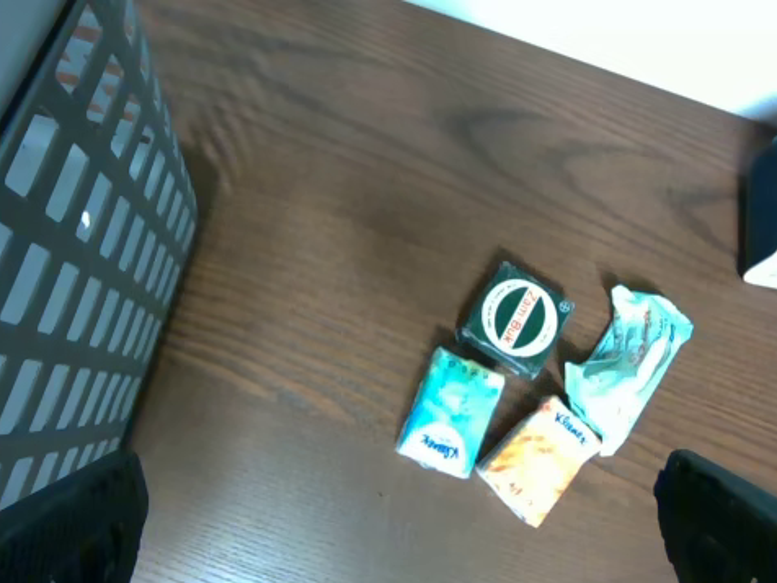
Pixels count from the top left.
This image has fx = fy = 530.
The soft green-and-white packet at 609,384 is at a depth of 36.2 centimeters.
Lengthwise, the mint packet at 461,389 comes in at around 7.5 centimeters.
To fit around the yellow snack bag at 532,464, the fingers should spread 5.0 centimeters.
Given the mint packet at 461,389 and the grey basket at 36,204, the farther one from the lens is the mint packet.
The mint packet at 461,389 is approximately 5.0 centimeters in width.
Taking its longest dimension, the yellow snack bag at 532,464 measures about 7.5 centimeters.
